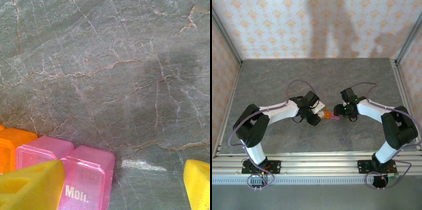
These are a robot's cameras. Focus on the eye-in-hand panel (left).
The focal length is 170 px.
Query: Would you need to slide right to line up with the translucent orange-and-pink cell strip at <86, 174>? Return a boolean.
Result: false
